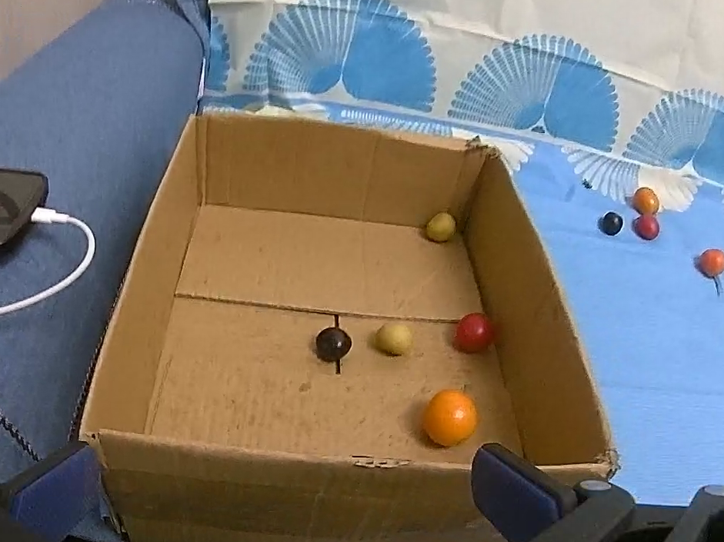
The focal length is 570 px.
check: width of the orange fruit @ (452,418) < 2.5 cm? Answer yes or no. no
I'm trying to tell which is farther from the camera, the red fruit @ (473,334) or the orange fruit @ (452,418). red fruit
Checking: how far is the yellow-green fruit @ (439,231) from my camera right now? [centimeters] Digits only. 53.4
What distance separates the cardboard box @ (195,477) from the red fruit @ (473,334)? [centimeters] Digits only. 26.2
